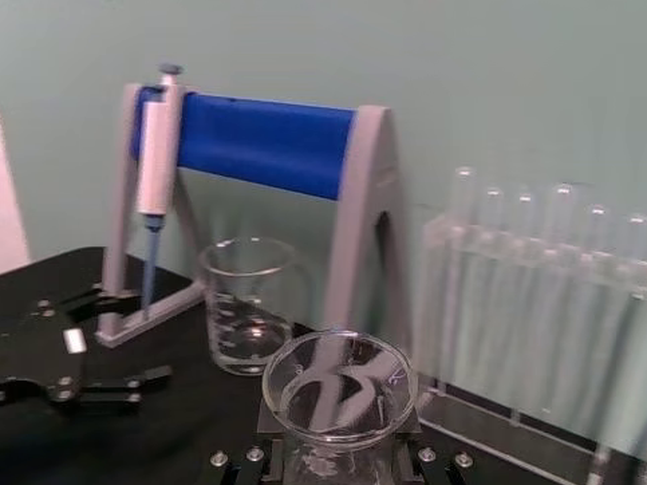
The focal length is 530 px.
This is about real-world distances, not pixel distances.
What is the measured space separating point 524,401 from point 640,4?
0.330 metres

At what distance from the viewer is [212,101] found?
0.469m

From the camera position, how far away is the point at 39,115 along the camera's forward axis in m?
0.831

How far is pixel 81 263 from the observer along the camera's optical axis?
747mm

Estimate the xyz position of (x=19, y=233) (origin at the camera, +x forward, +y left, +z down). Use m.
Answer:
(0.998, 0.585, -0.017)

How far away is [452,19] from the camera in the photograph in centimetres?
41.5

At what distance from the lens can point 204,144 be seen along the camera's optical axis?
0.476 meters

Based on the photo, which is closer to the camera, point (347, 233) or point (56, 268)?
point (347, 233)

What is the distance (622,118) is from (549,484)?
277 mm

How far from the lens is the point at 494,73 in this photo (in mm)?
410

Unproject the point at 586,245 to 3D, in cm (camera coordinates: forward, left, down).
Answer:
(36.3, -18.0, 0.2)

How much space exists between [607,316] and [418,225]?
174mm

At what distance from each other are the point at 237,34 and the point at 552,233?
37.0cm

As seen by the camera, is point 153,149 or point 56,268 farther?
point 56,268

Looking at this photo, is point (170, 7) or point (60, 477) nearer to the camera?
point (60, 477)

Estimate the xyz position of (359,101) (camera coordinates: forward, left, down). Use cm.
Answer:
(48.8, -3.3, -13.0)

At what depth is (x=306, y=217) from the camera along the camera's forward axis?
1.889 ft

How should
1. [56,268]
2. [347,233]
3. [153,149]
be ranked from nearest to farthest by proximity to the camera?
[347,233] → [153,149] → [56,268]

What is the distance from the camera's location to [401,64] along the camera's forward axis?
1.487 feet

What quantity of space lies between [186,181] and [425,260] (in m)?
0.378

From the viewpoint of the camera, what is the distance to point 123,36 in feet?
2.131

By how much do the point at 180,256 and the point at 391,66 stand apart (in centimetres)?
40.9

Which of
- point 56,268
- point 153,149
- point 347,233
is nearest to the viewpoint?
point 347,233
